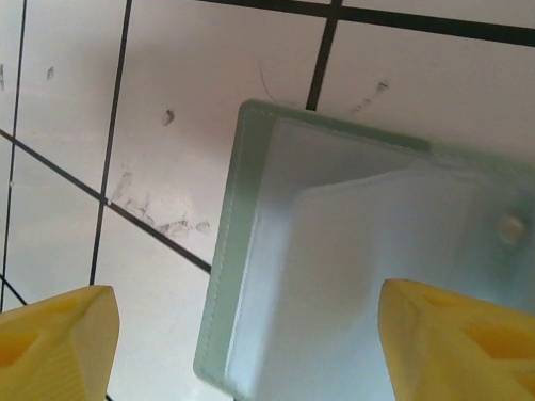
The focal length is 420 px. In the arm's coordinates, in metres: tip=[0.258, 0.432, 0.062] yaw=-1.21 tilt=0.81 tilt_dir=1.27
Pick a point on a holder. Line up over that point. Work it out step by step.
Holder: pixel (376, 241)
Going straight down, the gripper lands at: (341, 260)
Gap right in the image ≈ 0.010 m
Gap up in the image ≈ 0.008 m
Image right, in the arm's axes = (cos(yaw), sin(yaw)) = (cos(-1.21), sin(-1.21)) = (0.353, -0.936)
Image up, in the arm's axes = (-sin(yaw), cos(yaw)) = (0.936, 0.353)
Move = gap right × image right + gap up × image up = 0.010 × (0.353, -0.936) + 0.008 × (0.936, 0.353) = (0.011, -0.007) m
Target = tip + move = (0.258, 0.432) + (0.011, -0.007) = (0.269, 0.425) m
Length of the move = √(0.011² + (-0.007)²) = 0.013 m
Lined up already (within 0.02 m)? 0.013 < 0.02, so yes
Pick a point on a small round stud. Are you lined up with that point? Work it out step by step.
Small round stud: pixel (509, 229)
Going straight down, the gripper lands at: (341, 260)
Gap right in the image ≈ 0.044 m
Gap up in the image ≈ 0.014 m
Image right, in the arm's axes = (cos(yaw), sin(yaw)) = (cos(-1.21), sin(-1.21)) = (0.353, -0.936)
Image up, in the arm's axes = (-sin(yaw), cos(yaw)) = (0.936, 0.353)
Move = gap right × image right + gap up × image up = 0.044 × (0.353, -0.936) + 0.014 × (0.936, 0.353) = (0.029, -0.036) m
Target = tip + move = (0.258, 0.432) + (0.029, -0.036) = (0.287, 0.396) m
Length of the move = √(0.029² + (-0.036)²) = 0.046 m
Lined up (within 0.02 m)? 0.046 ≥ 0.02, so no
